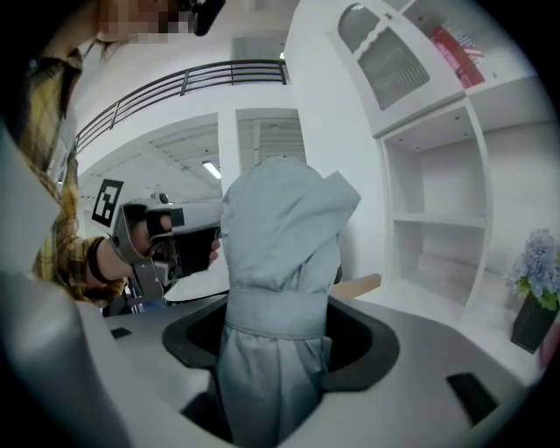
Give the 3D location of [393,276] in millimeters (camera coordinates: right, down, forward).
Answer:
(383, 164, 351)

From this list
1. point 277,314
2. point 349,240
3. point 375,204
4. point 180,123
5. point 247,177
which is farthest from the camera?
point 180,123

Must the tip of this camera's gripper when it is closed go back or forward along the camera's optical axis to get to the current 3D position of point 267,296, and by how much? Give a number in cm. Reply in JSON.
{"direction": "back", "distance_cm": 3.2}

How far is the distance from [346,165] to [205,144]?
250.3 cm

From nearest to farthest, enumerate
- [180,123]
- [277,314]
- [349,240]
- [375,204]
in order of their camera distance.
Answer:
[277,314]
[375,204]
[349,240]
[180,123]

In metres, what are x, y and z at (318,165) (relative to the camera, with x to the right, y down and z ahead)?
(0.372, -0.594, 1.169)

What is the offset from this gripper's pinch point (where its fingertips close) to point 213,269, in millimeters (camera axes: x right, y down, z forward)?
(-355, 175, 543)

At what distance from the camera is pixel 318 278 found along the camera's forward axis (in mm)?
81

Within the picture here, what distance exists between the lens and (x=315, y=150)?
46.24 inches

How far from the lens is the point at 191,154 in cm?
221.2

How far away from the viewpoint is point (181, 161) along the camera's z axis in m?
2.337

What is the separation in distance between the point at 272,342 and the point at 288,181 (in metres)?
0.108

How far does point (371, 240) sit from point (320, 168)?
799mm

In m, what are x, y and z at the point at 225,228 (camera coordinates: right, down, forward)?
(-0.042, 0.001, 0.097)

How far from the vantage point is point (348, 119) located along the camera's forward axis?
2.127ft

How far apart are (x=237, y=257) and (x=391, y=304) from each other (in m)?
0.460

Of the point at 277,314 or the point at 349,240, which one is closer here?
the point at 277,314

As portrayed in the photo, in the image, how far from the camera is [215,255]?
0.567 ft

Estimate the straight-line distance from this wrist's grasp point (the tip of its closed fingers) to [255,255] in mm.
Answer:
44

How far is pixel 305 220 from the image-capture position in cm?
8.6

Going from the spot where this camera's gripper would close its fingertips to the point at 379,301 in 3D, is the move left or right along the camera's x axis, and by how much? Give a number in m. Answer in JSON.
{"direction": "right", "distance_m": 0.313}

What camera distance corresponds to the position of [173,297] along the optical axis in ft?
1.791

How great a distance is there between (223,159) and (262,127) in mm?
1226

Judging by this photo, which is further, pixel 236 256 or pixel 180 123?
pixel 180 123

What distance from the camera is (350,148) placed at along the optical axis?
2.354 feet

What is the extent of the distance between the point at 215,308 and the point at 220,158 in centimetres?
152.1

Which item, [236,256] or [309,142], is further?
[309,142]
